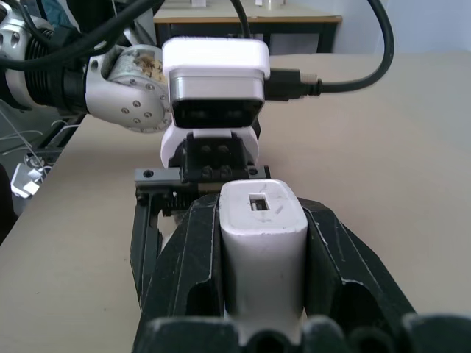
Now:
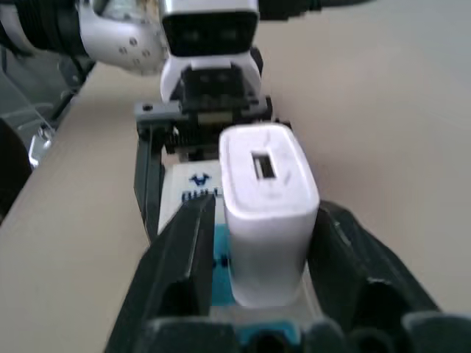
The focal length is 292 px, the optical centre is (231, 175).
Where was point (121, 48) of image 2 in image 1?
[124, 108]
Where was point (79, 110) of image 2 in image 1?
[75, 158]
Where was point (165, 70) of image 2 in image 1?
[166, 136]
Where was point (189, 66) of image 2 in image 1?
[191, 135]
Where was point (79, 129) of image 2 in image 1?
[73, 179]
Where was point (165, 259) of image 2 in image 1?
on the gripper
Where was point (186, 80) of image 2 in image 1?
[188, 150]
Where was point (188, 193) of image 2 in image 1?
hidden
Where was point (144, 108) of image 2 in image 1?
[145, 174]
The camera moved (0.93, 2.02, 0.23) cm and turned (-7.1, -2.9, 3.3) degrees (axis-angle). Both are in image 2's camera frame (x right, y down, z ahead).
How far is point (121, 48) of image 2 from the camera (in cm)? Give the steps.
Same point in image 1: (124, 108)
Lens distortion: small
Corrected for the turn = (124, 108) rotated by (7.1, 2.9, -3.3) degrees = (132, 76)
Disparity in y = 76 − 48 = 28 px
Pixels from centre = 76 − 175 = -99 px
Depth = (focal length × move down − pixels from centre × move ahead) ÷ disparity = (292 × 2.02 − (-99) × 0.23) ÷ 28 = (589.84 − (-22.77)) ÷ 28 = 612.61 ÷ 28 = 21.9 cm
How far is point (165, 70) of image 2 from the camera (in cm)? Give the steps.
Same point in image 1: (166, 136)
Lens distortion: small
Corrected for the turn = (166, 136) rotated by (7.1, 2.9, -3.3) degrees = (177, 102)
Disparity in y = 102 − 70 = 32 px
Pixels from centre = 102 − 175 = -73 px
Depth = (focal length × move down − pixels from centre × move ahead) ÷ disparity = (292 × 2.02 − (-73) × 0.23) ÷ 32 = (589.84 − (-16.79)) ÷ 32 = 606.63 ÷ 32 = 19.0 cm
